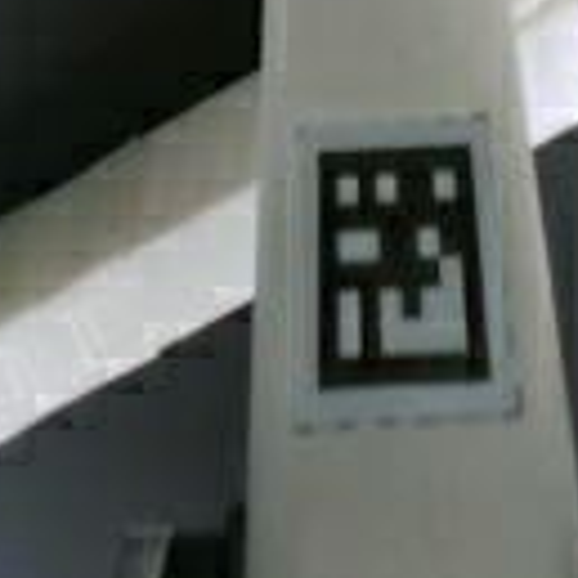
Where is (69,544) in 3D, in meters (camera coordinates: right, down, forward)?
(-0.080, 0.052, 0.274)

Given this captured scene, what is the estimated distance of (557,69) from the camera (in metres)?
0.16

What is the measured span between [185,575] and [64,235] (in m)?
0.13

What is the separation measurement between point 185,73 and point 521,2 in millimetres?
92

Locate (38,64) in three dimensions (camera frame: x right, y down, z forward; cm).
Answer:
(-6.7, -3.4, 19.9)

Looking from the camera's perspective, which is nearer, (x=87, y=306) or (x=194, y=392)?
(x=87, y=306)

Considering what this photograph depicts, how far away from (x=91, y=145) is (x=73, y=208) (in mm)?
12

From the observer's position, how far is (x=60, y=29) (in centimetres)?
19.4

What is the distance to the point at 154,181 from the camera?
0.19m

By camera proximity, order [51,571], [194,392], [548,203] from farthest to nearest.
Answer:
[51,571], [194,392], [548,203]

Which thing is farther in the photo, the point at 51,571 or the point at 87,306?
the point at 51,571

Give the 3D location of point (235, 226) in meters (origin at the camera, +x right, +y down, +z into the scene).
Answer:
(-0.014, -0.009, 0.181)

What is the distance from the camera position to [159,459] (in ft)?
0.85

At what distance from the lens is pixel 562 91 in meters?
0.17

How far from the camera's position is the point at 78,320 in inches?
7.58

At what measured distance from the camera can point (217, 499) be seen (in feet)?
0.88

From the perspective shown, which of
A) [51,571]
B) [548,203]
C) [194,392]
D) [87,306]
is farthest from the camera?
[51,571]

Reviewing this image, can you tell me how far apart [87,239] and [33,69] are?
3.1 centimetres

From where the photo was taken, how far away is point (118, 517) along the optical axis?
0.27 metres

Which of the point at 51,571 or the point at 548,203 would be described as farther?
the point at 51,571

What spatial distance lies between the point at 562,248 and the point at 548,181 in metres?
0.02

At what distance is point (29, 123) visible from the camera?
206mm

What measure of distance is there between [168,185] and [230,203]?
21 mm
